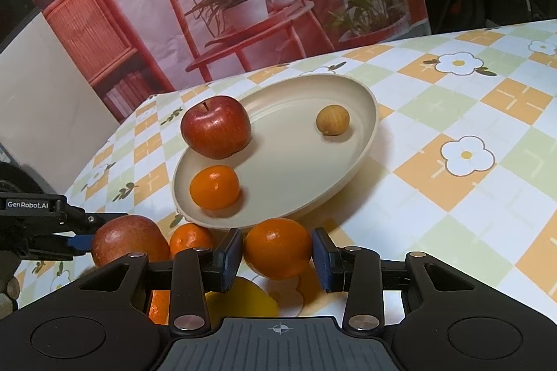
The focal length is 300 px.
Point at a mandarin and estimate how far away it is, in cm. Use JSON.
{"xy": [214, 187], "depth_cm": 23.3}
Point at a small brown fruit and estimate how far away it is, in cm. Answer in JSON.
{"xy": [333, 120], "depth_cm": 24.5}
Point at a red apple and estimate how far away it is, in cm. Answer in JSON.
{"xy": [216, 126], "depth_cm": 26.7}
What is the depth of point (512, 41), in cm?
25.1
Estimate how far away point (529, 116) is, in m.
0.174
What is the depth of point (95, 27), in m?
0.678
